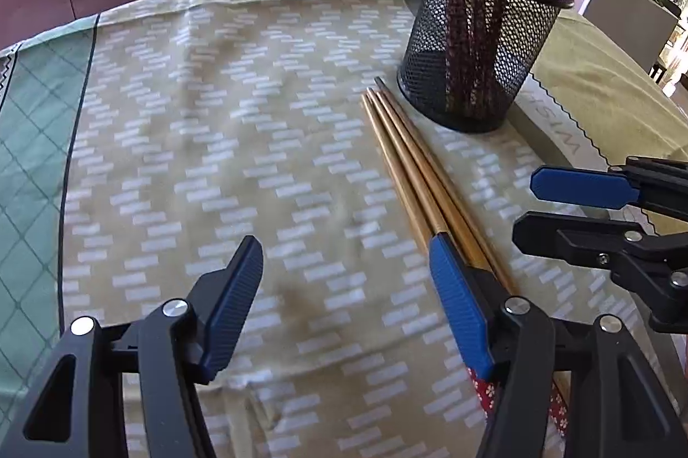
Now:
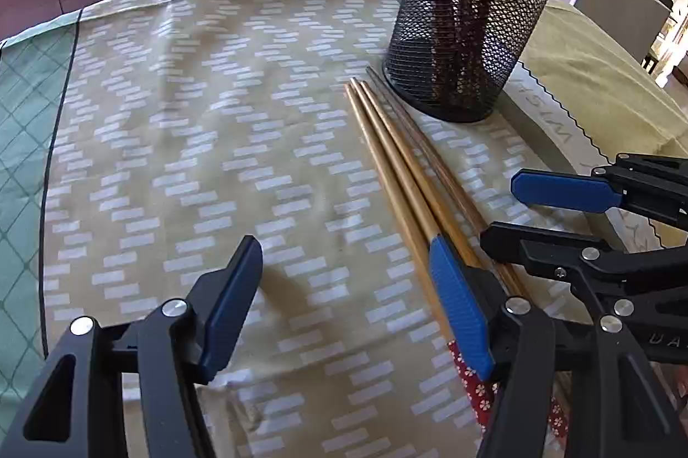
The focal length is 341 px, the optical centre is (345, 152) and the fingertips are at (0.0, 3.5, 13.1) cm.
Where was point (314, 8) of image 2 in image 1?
[330, 18]
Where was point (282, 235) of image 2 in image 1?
[302, 241]
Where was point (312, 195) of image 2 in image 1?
[331, 202]
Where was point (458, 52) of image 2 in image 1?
[471, 64]
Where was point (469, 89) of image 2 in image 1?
[482, 100]
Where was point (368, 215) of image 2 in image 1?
[384, 222]
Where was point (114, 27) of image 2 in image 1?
[132, 33]
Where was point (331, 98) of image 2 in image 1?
[348, 108]
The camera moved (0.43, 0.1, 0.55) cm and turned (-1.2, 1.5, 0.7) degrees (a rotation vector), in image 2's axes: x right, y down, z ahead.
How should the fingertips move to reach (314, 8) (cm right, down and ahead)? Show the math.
In image 1: (330, 18)
Lens distortion: small
Corrected for the turn = (330, 18) rotated by (1.2, -1.5, -0.7) degrees = (319, 10)
Shift in x = 319 - 314 = 5 px, too small to triangulate
Depth ≈ 25.1 cm
Right of the camera ≈ -2.4 cm
Down from the camera ≈ -11.4 cm
Offset = (right, down, depth) - fingertips = (-2.4, -11.4, 25.1) - (0.0, 3.5, 13.1) = (-2.4, -14.9, 12.0) cm
Would the fingertips close on that exact spot? no
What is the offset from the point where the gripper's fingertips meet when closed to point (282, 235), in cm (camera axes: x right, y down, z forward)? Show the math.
In image 1: (302, 241)
Lens distortion: too large to triangulate
Depth ≈ 13.3 cm
Right of the camera ≈ -2.5 cm
Down from the camera ≈ 3.4 cm
Offset = (right, down, depth) - fingertips = (-2.5, 3.4, 13.3) - (0.0, 3.5, 13.1) = (-2.5, -0.1, 0.2) cm
Would the fingertips close on that exact spot? maybe
